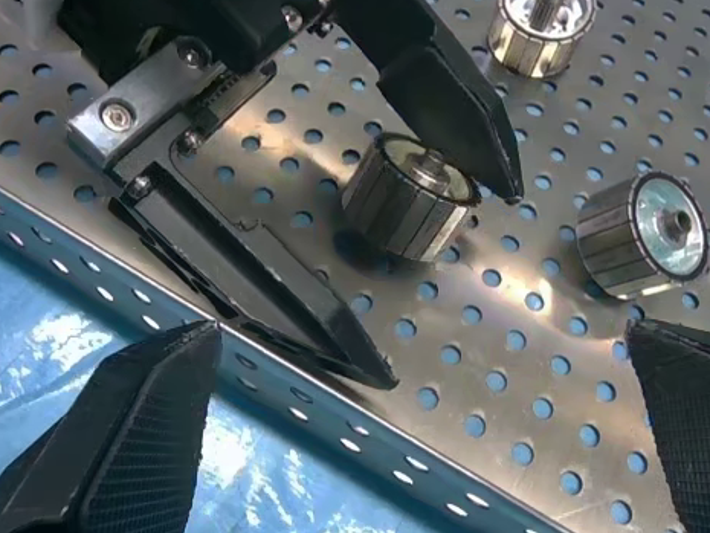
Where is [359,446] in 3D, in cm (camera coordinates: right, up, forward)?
(0.1, -4.8, 16.0)

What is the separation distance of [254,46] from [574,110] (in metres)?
0.166

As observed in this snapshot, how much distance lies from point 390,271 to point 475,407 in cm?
4.9

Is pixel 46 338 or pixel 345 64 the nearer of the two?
pixel 46 338

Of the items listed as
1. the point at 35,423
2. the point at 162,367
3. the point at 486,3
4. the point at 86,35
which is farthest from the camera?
the point at 486,3

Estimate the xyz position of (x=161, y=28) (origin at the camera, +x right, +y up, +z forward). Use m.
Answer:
(-0.042, 0.051, 0.129)

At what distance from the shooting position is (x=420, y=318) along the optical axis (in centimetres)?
18.7

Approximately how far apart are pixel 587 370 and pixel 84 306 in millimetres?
156

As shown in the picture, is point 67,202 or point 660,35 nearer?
point 67,202

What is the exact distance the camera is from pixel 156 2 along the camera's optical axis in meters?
0.124

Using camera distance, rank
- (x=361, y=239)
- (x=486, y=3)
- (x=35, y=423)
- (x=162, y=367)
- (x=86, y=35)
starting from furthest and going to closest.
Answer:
(x=486, y=3), (x=361, y=239), (x=35, y=423), (x=86, y=35), (x=162, y=367)

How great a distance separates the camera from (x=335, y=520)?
0.165 m

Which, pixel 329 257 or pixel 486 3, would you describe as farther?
pixel 486 3

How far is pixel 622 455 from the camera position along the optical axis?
179 mm

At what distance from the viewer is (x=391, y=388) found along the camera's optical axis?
174 mm

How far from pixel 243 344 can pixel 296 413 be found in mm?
31

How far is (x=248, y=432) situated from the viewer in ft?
0.564

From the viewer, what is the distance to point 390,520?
168 millimetres

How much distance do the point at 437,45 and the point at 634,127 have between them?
126mm

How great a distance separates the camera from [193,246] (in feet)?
0.458

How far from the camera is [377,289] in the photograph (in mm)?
189

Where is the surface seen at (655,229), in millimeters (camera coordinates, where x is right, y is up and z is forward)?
(91, 11, 183)

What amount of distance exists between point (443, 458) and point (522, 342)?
0.207 feet
